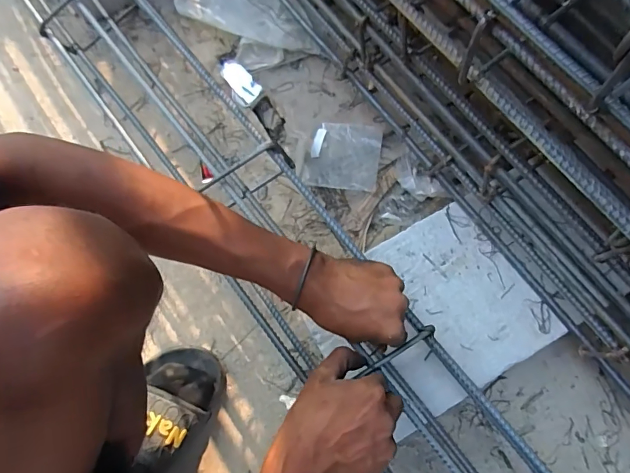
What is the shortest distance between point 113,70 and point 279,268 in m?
0.538

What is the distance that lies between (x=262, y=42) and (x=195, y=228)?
0.456 metres

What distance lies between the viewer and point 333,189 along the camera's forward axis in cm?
63.2

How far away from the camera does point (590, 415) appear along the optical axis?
51.8cm

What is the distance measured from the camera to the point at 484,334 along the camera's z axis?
48.6cm

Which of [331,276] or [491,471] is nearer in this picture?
[331,276]

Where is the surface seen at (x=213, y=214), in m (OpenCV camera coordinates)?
(-0.081, -0.017, 0.350)

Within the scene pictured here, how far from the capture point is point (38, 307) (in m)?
0.185

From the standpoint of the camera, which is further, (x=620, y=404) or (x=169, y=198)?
(x=620, y=404)

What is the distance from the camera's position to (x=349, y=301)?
371 mm

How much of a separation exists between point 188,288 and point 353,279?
0.299 metres

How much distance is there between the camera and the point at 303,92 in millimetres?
680

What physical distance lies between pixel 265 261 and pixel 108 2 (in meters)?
0.562

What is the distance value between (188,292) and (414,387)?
320 millimetres

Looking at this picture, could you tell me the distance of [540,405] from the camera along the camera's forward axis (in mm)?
525

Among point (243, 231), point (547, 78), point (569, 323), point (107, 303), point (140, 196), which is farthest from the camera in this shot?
point (569, 323)

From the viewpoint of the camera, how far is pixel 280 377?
0.550m

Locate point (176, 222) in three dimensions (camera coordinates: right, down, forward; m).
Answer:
(-0.106, -0.011, 0.331)

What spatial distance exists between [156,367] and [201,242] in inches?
10.47

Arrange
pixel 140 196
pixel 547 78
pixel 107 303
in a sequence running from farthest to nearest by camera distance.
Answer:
pixel 140 196 → pixel 547 78 → pixel 107 303

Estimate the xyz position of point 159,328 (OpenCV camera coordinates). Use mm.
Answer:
(-206, 122, 576)

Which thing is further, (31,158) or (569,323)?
(569,323)

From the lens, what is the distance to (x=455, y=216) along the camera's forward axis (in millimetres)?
531
